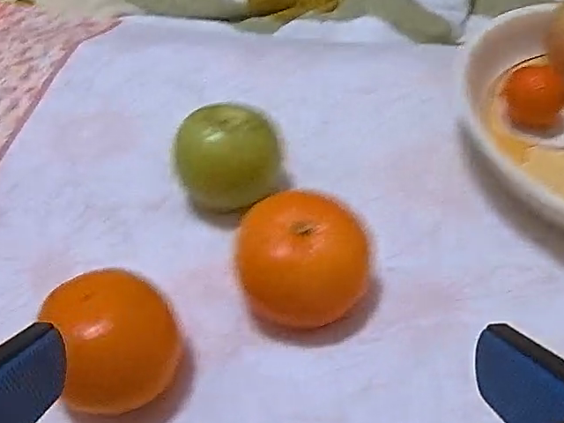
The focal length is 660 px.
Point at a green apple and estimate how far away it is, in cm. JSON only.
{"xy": [226, 146], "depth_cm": 29.4}
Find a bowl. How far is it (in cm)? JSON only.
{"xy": [510, 39], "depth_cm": 37.2}
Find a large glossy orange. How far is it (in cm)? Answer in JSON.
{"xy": [118, 325], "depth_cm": 22.6}
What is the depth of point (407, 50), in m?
0.415
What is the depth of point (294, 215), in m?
0.259
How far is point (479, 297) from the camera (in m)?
0.274
